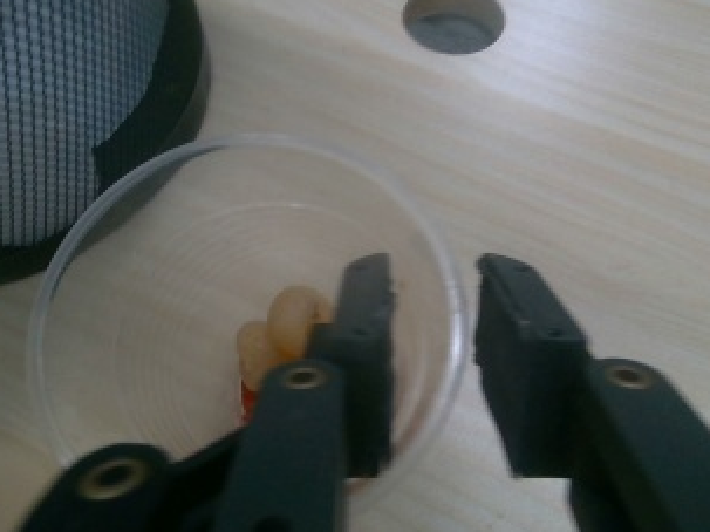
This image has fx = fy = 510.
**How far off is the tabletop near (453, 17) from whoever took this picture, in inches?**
approx. 10 inches

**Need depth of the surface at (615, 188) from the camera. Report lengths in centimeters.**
approx. 20 centimeters

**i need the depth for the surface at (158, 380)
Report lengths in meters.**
approx. 0.18 meters

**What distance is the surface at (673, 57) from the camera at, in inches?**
approx. 9 inches

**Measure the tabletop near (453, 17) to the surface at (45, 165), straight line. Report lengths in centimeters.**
approx. 19 centimeters

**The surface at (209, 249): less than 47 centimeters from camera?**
yes

